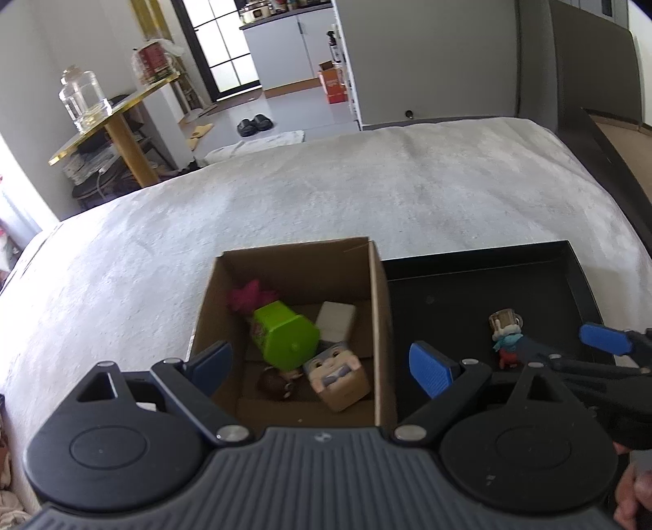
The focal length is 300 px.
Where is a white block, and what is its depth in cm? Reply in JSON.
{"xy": [337, 321], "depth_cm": 28.9}
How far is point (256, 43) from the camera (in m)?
1.950
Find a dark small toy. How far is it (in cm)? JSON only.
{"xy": [276, 383], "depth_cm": 26.2}
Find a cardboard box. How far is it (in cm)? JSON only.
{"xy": [381, 325], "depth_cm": 21.2}
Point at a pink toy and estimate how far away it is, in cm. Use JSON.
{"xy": [248, 295], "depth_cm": 28.2}
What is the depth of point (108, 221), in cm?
66.1
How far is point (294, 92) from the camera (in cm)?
228.4
